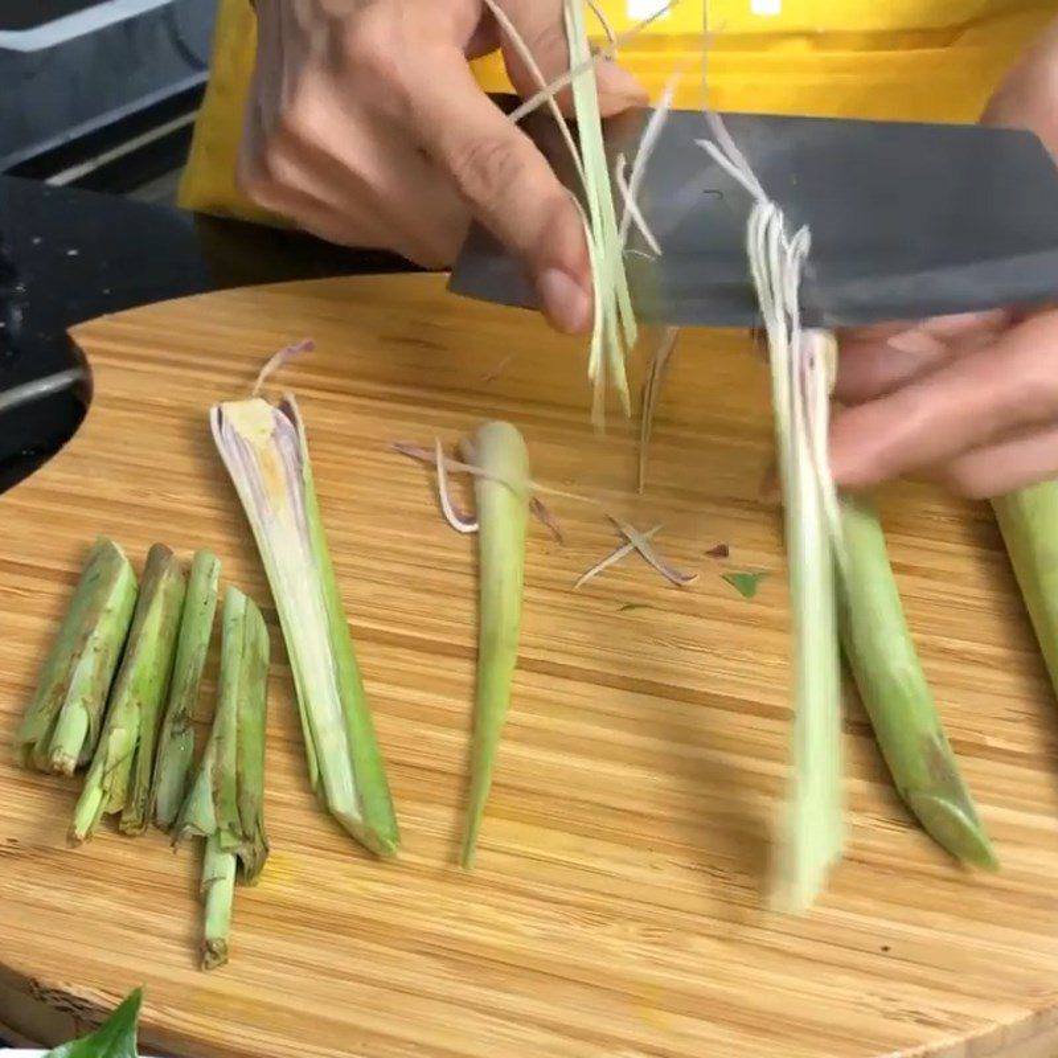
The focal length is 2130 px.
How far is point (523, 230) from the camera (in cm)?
55.5
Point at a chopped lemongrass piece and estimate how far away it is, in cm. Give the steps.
Location: (310, 614)
Edges: (250, 400), (377, 852)
Apparent size = sqrt((377 - 250)**2 + (852 - 400)**2) = 470 px
Physical size ~ 12.0 cm
Distance from the camera = focal length * physical size / apparent size = 2130 * 12.0 / 470 = 54.4 cm
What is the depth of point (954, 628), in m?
0.551
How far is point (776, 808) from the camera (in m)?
0.503
